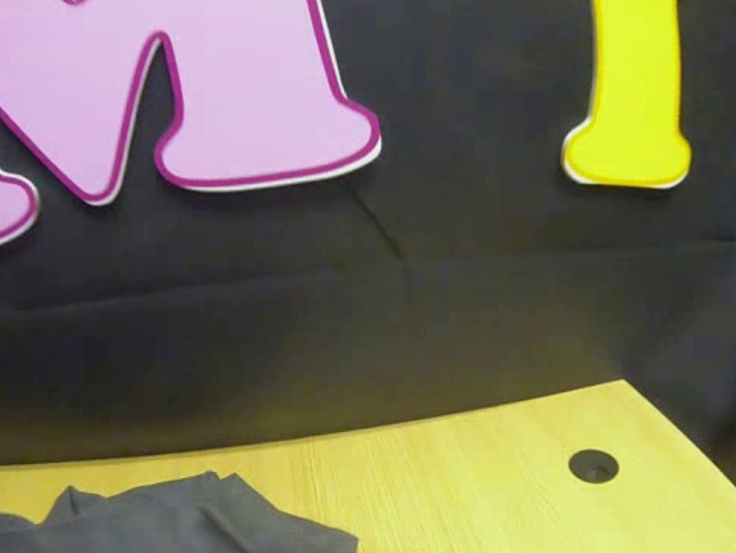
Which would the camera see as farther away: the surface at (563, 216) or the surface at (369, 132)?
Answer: the surface at (563, 216)
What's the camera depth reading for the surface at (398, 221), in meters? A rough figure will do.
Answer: 0.37 m
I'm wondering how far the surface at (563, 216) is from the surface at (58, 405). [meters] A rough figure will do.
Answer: 0.50 m
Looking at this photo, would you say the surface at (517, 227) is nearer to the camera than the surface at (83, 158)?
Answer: no
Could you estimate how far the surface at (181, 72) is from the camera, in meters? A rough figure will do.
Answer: 0.27 m
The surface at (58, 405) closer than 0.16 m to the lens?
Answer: no
